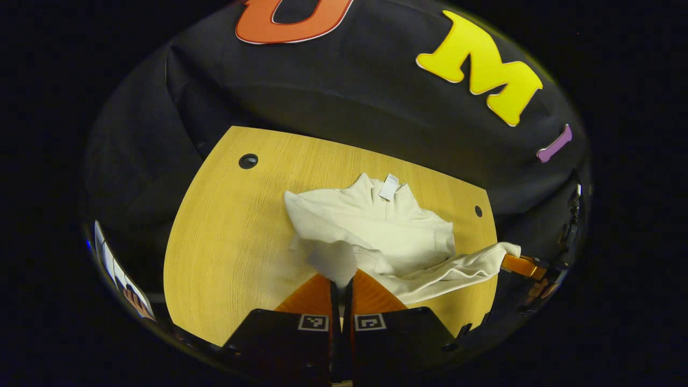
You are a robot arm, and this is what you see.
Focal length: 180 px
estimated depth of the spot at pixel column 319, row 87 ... 0.344m
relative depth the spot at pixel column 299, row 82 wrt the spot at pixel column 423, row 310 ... 0.268m
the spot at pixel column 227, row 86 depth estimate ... 0.321m
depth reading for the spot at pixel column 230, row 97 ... 0.360m
